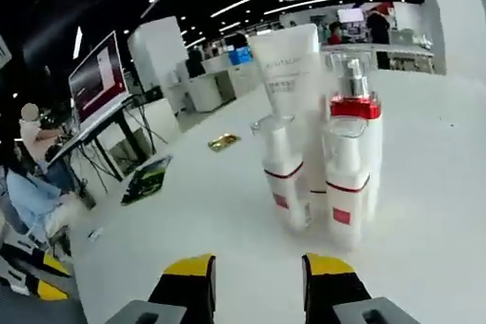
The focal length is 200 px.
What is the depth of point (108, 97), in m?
0.51
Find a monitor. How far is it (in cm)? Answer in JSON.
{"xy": [97, 84], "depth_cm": 49.3}
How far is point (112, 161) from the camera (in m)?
1.40
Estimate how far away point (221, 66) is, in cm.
307.8
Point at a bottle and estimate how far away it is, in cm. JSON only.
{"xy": [277, 130], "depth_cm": 14.8}
